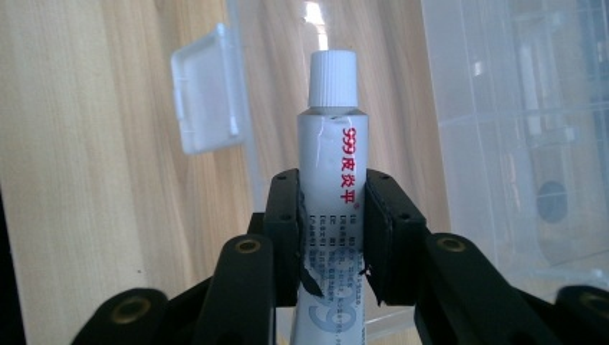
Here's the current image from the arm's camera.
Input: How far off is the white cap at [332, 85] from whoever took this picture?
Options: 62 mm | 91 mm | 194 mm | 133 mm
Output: 91 mm
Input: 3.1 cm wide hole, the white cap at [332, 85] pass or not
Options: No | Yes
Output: Yes
